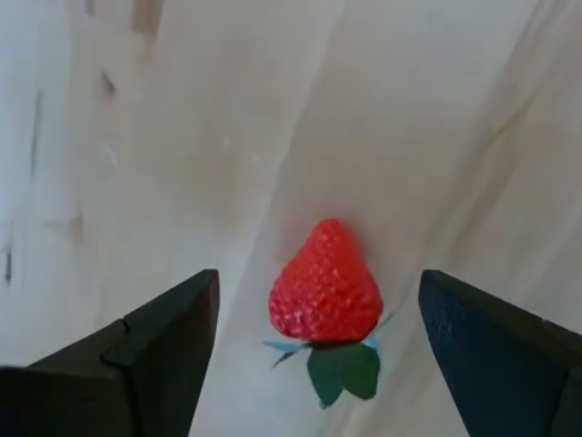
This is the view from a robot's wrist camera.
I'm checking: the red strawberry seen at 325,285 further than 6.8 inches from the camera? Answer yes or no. No.
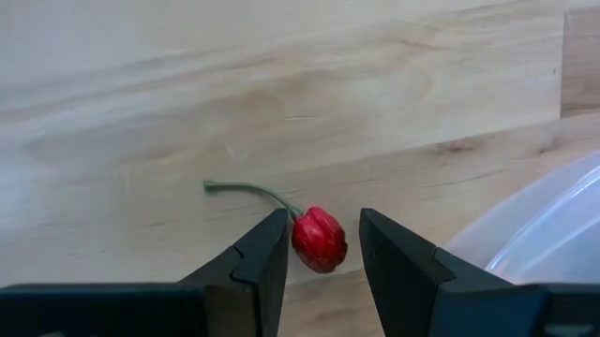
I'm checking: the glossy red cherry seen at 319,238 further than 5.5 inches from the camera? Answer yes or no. No.
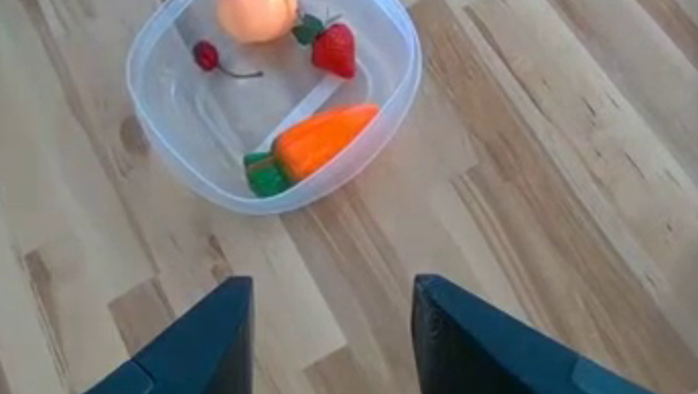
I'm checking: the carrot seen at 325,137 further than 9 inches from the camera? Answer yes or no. Yes.
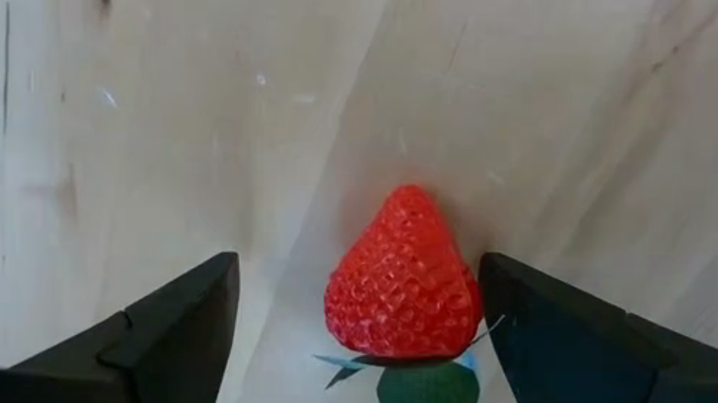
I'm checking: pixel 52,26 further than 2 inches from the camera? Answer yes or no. Yes.
